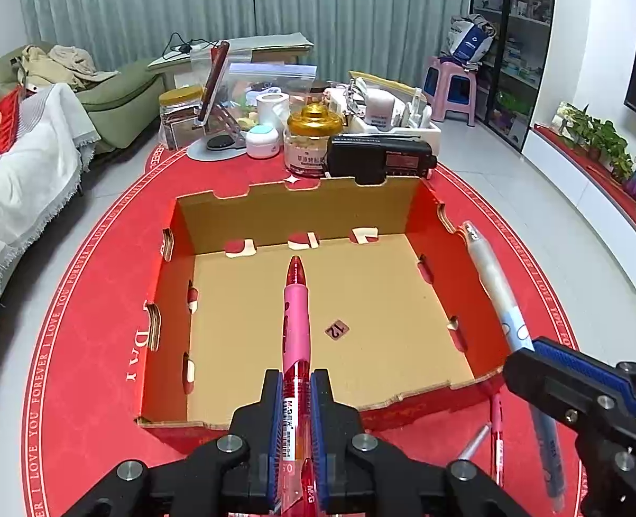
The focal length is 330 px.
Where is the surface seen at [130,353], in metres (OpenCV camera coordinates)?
(-0.191, 0.093, 0.281)

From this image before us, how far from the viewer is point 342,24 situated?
6.155 feet

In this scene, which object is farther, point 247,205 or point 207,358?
point 247,205

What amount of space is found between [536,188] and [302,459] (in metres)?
1.896

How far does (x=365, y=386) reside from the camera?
0.875 feet

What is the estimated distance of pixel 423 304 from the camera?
0.336m

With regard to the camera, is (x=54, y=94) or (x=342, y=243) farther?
(x=54, y=94)

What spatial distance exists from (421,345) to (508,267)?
203 mm

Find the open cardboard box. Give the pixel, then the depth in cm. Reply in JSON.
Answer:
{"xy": [439, 207], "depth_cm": 33.1}

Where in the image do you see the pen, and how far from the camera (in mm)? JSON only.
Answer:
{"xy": [296, 339], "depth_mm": 121}

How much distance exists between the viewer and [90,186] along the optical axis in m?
1.375

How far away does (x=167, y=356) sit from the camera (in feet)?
0.737

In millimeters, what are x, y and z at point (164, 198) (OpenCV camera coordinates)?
(-246, -104, 482)

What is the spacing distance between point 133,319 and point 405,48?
260.1cm

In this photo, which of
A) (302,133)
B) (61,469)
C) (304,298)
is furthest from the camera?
(302,133)

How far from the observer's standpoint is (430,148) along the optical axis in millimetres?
443

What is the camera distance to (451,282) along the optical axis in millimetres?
312

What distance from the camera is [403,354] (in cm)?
29.1

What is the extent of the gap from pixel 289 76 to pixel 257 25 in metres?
1.758
